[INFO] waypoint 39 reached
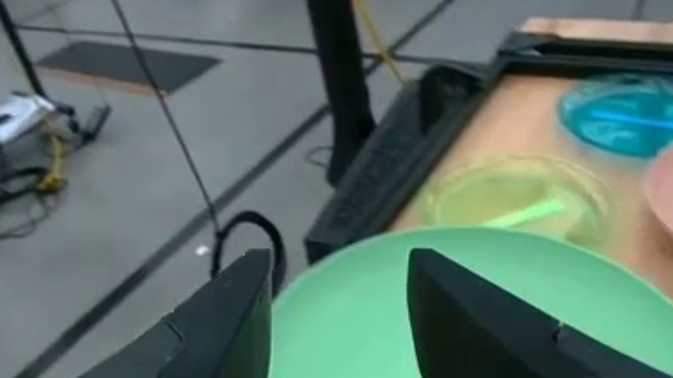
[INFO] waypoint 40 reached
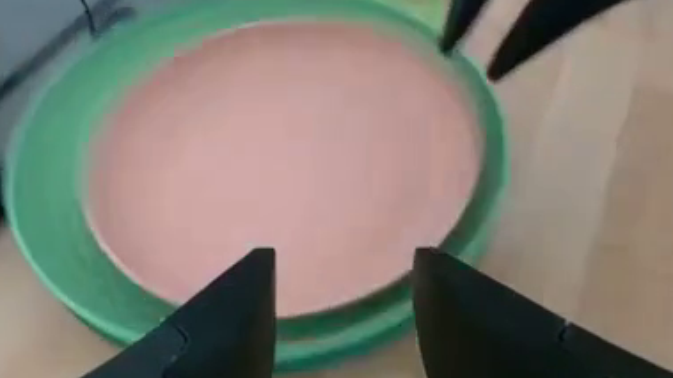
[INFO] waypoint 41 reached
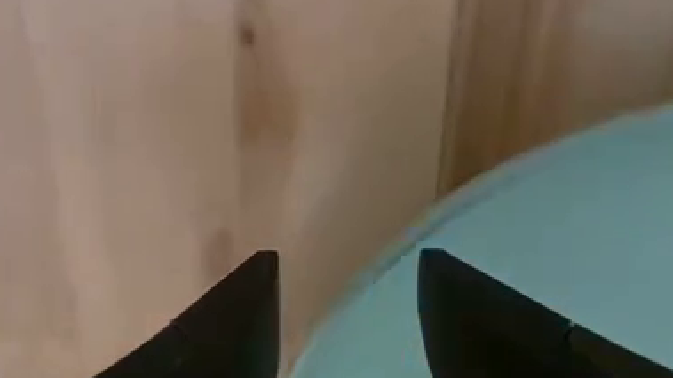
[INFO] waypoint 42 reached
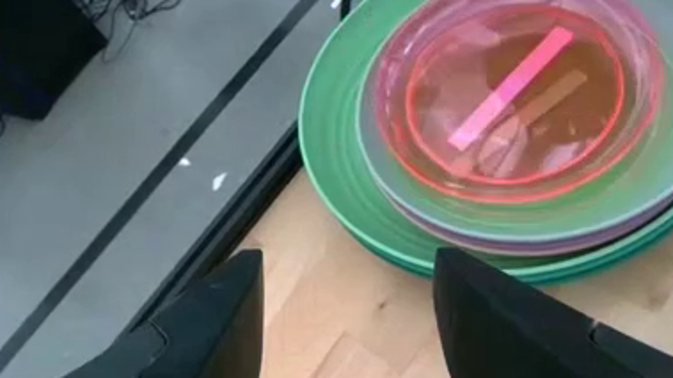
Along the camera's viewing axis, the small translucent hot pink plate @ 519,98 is 0.35m out.
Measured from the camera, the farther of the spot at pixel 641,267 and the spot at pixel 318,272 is the spot at pixel 318,272.
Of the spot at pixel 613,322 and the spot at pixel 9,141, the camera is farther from the spot at pixel 9,141.
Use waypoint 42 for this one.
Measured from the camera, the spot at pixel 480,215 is 0.31m away.
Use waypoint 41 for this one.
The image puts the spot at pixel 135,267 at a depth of 0.15m.
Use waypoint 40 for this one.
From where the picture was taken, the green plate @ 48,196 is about 0.26m away.
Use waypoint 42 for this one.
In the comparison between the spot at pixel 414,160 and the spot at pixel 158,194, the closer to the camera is the spot at pixel 414,160.
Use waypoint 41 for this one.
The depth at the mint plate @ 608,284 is 0.15m.
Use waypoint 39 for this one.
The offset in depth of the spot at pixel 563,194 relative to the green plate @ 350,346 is 0.17m.
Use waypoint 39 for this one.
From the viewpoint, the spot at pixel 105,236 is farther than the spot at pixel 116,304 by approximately 0.29m.
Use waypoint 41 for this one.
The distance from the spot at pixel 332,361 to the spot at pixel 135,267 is 0.06m.
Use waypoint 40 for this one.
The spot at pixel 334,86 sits 0.32m from the camera.
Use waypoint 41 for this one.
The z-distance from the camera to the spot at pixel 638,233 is 0.14m.
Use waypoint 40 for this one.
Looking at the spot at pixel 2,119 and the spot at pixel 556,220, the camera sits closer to the spot at pixel 556,220.
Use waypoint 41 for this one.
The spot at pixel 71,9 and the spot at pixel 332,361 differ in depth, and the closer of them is the spot at pixel 71,9.
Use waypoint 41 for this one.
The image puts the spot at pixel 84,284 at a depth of 0.15m.
